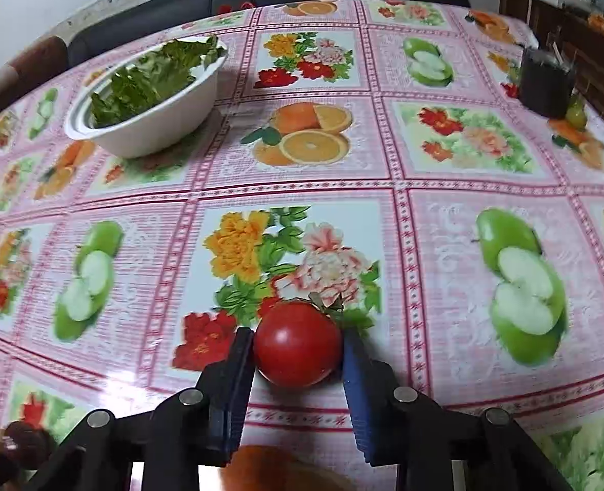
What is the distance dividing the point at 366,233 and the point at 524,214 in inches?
3.88

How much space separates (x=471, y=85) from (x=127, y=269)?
0.324m

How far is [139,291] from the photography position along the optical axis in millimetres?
153

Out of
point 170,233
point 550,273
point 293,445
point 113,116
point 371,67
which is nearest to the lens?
point 293,445

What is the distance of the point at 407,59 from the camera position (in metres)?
0.264

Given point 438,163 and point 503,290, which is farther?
point 438,163

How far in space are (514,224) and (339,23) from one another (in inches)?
11.21

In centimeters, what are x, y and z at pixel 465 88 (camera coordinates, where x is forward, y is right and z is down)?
(24.3, 15.4, -14.9)

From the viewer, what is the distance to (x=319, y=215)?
167mm

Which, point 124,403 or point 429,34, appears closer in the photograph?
point 124,403

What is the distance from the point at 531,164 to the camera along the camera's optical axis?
0.563ft

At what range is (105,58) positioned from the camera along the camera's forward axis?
1.028 ft

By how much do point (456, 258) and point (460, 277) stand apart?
0.011m

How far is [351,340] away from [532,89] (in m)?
0.282

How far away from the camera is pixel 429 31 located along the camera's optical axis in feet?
0.916

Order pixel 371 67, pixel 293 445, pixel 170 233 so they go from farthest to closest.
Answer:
pixel 371 67, pixel 170 233, pixel 293 445

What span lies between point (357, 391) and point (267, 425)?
0.048 meters

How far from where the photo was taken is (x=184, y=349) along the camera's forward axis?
0.435ft

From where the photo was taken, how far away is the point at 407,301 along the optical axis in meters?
0.134

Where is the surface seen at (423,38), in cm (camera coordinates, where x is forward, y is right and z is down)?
(27.6, 13.5, -23.0)

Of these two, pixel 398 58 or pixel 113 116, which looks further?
pixel 398 58

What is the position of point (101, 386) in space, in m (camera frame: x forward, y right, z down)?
(0.123, -0.100, 0.070)

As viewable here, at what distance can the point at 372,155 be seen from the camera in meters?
0.192
